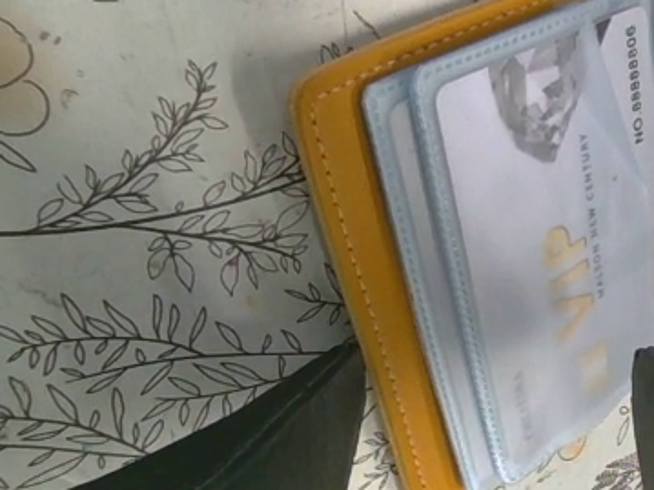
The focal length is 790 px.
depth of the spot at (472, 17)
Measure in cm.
14 centimeters
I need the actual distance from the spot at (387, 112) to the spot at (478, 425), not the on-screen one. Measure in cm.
7 centimeters
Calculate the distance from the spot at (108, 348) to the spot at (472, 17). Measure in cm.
8 centimeters
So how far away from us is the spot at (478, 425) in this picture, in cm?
16 centimeters
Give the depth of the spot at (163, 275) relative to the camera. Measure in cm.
13 centimeters
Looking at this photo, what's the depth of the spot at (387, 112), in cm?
13 centimeters
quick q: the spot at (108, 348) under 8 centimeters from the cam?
No
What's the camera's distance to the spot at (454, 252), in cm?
14 centimeters
